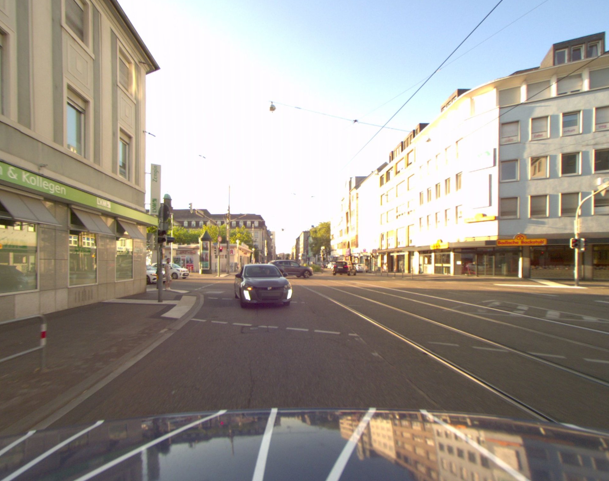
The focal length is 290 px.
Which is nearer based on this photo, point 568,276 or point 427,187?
point 568,276

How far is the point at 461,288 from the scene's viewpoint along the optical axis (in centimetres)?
1834

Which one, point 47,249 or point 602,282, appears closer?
point 47,249

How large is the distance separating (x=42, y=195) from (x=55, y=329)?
11.3 feet

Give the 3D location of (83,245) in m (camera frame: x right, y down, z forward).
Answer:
(-7.83, 0.18, 9.51)

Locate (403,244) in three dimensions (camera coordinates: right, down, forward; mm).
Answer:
(13568, 695, 42408)

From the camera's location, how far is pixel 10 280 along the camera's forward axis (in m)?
6.66

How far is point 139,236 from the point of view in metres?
12.0

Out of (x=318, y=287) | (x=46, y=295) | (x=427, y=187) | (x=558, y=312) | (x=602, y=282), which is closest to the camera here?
(x=46, y=295)

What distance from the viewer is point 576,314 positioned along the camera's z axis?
9.79 meters

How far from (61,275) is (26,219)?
2.28m

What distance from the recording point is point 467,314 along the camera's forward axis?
922cm

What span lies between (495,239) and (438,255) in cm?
722

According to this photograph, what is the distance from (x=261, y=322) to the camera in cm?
759

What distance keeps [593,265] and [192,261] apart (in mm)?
45650

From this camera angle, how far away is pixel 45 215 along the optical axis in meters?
7.26

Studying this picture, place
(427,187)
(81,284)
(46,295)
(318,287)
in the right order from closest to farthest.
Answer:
(46,295), (81,284), (318,287), (427,187)

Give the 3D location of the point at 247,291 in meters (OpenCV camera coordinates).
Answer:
(-1.86, 1.66, 9.14)

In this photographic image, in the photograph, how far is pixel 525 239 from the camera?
23.7 m

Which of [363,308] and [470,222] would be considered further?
[470,222]

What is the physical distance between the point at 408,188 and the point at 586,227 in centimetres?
1856

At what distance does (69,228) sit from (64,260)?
102cm

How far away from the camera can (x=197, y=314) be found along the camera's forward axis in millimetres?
8717
